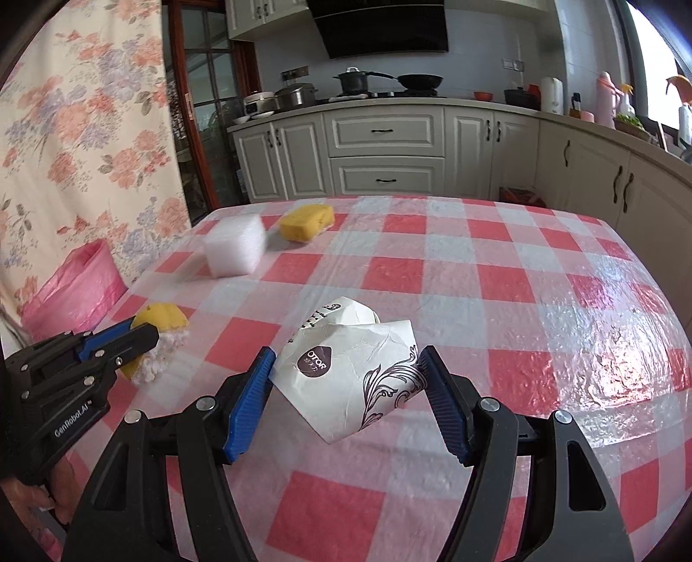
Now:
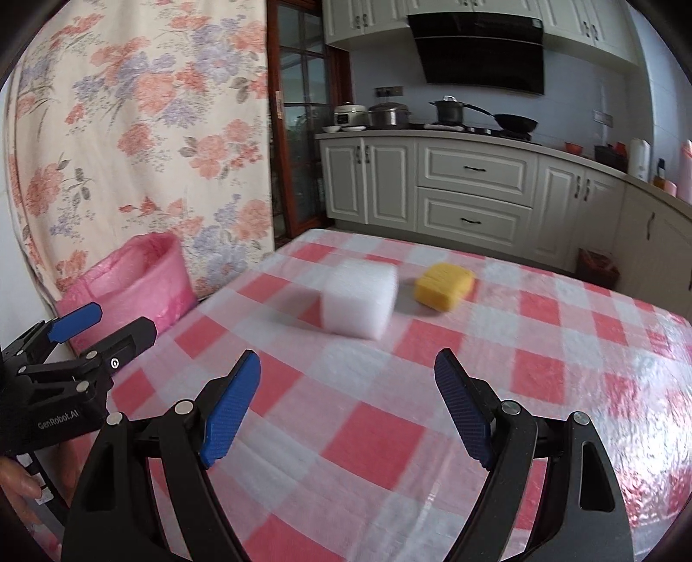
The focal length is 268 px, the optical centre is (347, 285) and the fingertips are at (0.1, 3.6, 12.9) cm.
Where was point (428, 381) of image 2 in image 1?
[286, 293]
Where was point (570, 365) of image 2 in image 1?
[431, 262]
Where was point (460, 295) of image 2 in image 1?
[320, 225]
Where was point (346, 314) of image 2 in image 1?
[221, 256]
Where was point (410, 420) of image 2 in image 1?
[269, 322]
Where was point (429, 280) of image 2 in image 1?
[287, 218]
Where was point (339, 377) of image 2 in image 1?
[219, 304]
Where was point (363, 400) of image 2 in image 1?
[235, 316]
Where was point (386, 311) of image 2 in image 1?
[255, 251]
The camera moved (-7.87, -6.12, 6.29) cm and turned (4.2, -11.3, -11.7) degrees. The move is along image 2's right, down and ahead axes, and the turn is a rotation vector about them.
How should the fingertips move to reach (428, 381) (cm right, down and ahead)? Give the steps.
Same point in image 1: (286, 293)
Lens distortion: too large to triangulate
Depth ≈ 20.7 cm
Right of the camera ≈ 6.8 cm
Down from the camera ≈ 8.1 cm
Offset = (right, down, depth) - fingertips = (6.8, 8.1, 20.7) - (0.1, 3.6, 12.9) = (6.7, 4.5, 7.8) cm
Between the fingers? no
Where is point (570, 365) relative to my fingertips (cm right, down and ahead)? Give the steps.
Same point in image 1: (431, 262)
Lens distortion: too large to triangulate
Depth ≈ 18.7 cm
Right of the camera ≈ 22.1 cm
Down from the camera ≈ 7.9 cm
Offset = (right, down, depth) - fingertips = (22.1, 7.9, 18.7) - (0.1, 3.6, 12.9) = (22.0, 4.3, 5.8) cm
Between the fingers? no
